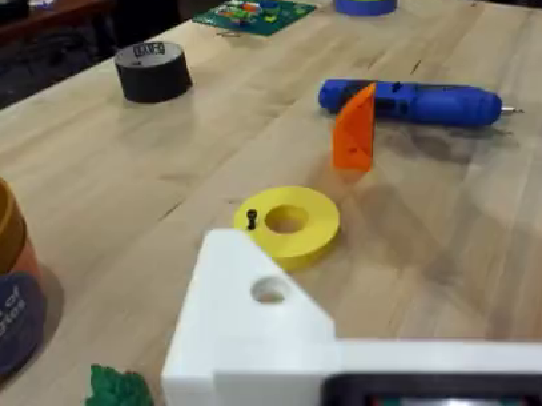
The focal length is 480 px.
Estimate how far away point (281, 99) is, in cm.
61.9
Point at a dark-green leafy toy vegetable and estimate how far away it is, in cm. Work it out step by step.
Pixel: (124, 385)
Opposite edges: (91, 385), (147, 385)
Size in pixels = 147 - 91 = 56 px
Physical size ~ 3.1 cm
Distance = focal length * physical size / size in pixels = 480 * 3.1 / 56 = 26.6 cm
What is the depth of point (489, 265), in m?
0.39
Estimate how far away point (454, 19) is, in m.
0.85
